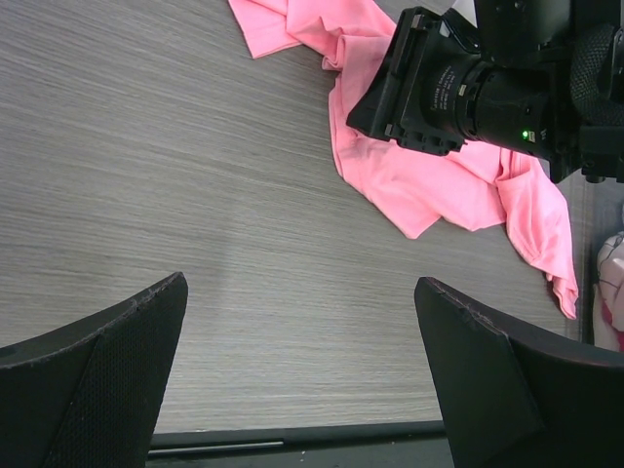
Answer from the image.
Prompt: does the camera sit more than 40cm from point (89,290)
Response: no

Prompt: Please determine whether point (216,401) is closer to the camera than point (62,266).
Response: no

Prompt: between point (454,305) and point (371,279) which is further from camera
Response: point (371,279)

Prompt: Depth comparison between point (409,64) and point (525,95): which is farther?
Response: point (409,64)

